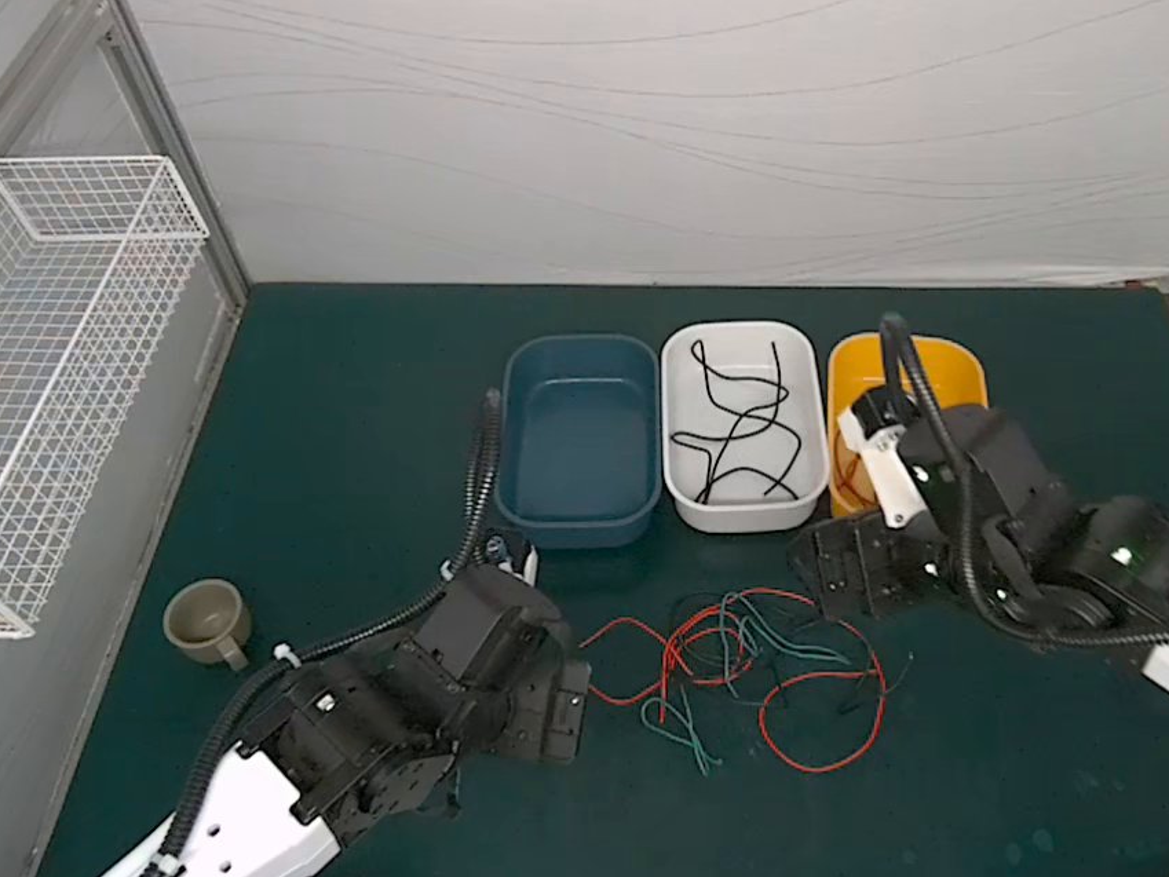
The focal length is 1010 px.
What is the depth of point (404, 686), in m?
0.563
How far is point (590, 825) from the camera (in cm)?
83.6
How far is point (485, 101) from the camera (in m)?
1.065
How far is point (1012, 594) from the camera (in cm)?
55.1
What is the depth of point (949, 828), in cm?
83.5
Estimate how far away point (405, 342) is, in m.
1.091
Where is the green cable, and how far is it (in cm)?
(675, 724), 88.5 cm
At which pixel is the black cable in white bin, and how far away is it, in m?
(766, 419), 1.094 m
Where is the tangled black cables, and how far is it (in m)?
(660, 779), 0.862 m
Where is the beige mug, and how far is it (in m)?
(205, 620), 0.930 m
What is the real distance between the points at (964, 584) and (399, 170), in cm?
80.7
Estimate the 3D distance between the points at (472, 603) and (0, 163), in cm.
53.9
